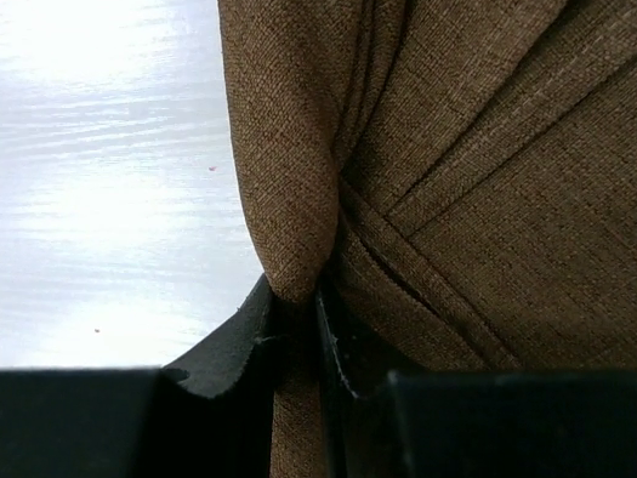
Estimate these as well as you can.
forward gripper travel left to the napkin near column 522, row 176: 0.6 cm
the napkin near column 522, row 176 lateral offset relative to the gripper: 5.8 cm right
